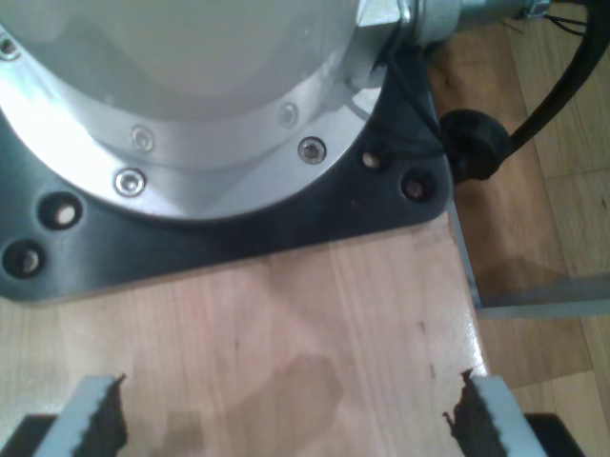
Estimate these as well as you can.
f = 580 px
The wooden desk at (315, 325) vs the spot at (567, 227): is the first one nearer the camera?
yes

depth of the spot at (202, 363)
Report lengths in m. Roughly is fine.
Maybe 0.18 meters.

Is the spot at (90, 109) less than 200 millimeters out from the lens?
yes

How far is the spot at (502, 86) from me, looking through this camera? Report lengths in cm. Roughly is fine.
Looks like 109 centimeters.

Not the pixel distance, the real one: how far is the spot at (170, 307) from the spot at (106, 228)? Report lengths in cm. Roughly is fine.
Just about 3 centimeters.

